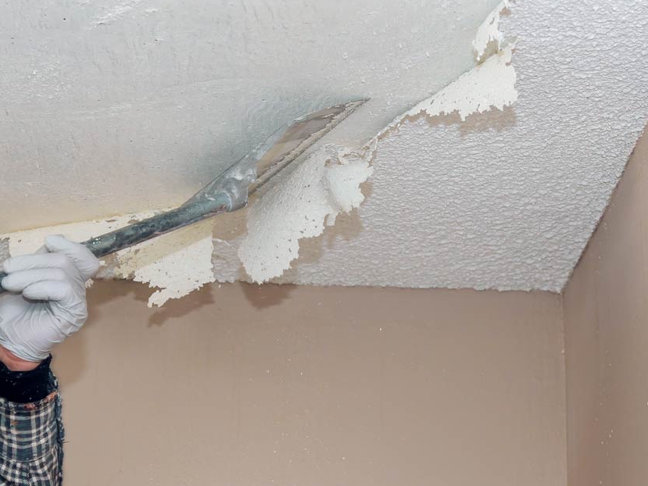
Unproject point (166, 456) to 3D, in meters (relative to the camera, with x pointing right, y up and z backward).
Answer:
(-0.34, -0.47, -2.12)

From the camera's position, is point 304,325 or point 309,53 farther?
point 304,325

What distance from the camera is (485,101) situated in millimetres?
1493

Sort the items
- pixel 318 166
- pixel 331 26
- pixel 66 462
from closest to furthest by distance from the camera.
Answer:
pixel 331 26
pixel 318 166
pixel 66 462

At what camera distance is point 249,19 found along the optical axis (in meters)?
1.35

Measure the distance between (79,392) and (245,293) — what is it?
428 mm

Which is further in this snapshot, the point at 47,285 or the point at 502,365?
the point at 502,365

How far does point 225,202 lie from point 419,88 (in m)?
0.39

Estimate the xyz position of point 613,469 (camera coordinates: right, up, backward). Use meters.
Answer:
(0.51, -0.40, -1.70)

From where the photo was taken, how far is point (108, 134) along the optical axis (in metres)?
1.66

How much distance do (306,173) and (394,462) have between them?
0.73 m

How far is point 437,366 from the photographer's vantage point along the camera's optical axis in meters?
2.20

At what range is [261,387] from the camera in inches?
85.7

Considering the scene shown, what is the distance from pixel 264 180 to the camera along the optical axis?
1692 mm

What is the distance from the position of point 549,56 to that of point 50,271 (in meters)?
0.85

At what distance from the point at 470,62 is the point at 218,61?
1.26 ft

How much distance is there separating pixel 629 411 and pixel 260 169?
741 millimetres

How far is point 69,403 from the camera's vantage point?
7.07 ft

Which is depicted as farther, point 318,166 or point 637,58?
point 318,166

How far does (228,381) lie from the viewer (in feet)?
7.16

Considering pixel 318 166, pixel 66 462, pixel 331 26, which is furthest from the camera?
pixel 66 462

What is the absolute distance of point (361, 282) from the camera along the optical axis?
7.37 feet

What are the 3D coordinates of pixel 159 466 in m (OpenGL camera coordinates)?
(-0.36, -0.49, -2.12)
